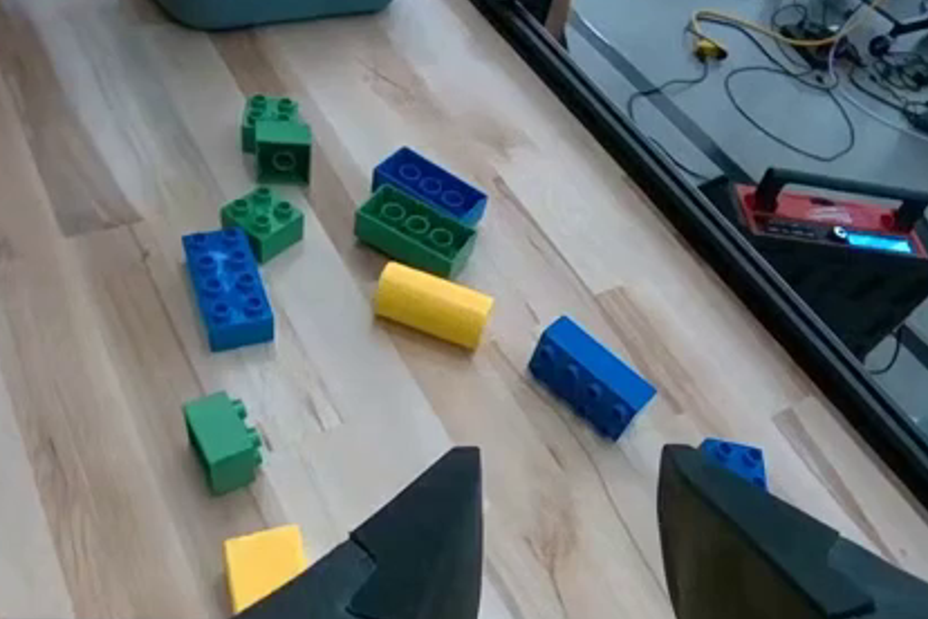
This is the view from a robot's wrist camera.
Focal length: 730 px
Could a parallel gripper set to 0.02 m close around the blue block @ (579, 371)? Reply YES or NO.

NO.

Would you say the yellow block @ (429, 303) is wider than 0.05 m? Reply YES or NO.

NO.

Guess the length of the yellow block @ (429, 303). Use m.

0.059

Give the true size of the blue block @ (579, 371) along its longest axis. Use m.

0.061

